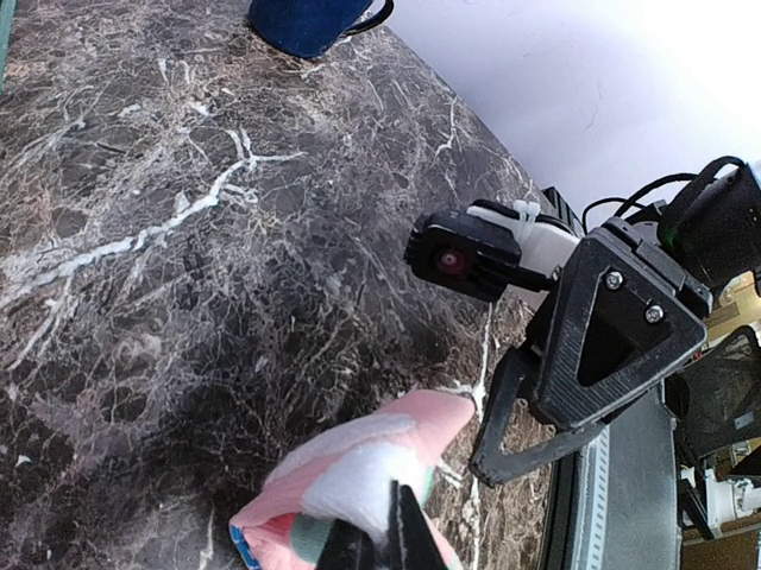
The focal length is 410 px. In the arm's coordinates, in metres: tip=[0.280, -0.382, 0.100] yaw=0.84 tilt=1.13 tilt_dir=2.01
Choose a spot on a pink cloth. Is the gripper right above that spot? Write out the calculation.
Pink cloth: pixel (339, 475)
Where the gripper would land: (247, 503)
Offset right in the picture ≈ -0.014 m, after correcting for the viewing angle (in raw pixels, the point is right of the landing spot)
Offset up in the picture ≈ 0.006 m
Picture right, in the arm's axes = (cos(yaw), sin(yaw)) = (cos(0.84), sin(0.84)) = (0.667, 0.745)
Picture up, in the arm's axes = (-sin(yaw), cos(yaw)) = (-0.745, 0.667)
Move = offset right × picture right + offset up × picture up = -0.014 × (0.667, 0.745) + 0.006 × (-0.745, 0.667) = (-0.014, -0.006) m
Target = tip + move = (0.280, -0.382) + (-0.014, -0.006) = (0.266, -0.388) m
Length of the move = √((-0.014)² + (-0.006)²) = 0.015 m
Lined up (within 0.02 m)? 0.015 < 0.02, so yes
